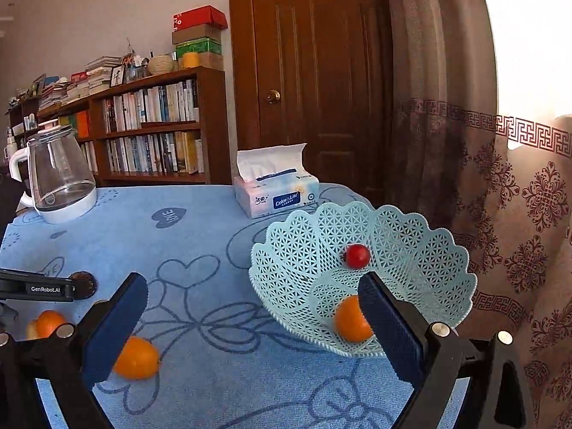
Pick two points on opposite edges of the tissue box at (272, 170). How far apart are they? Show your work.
Real span ≈ 10.6 cm
Endpoints: (267, 148), (282, 211)
Span in the image = √((282 - 267)² + (211 - 148)²) = 65 px
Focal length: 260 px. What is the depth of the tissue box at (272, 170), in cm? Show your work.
Depth = focal length × real span / span in the image = 260 × 10.6 / 65 = 42.4 cm
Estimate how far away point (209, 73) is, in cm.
109.7
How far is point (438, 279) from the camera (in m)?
0.206
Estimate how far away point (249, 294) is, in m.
0.259
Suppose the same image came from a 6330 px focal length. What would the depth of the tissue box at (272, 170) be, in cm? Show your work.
Depth = focal length × real span / span in the image = 6330 × 10.6 / 65 = 1032.3 cm
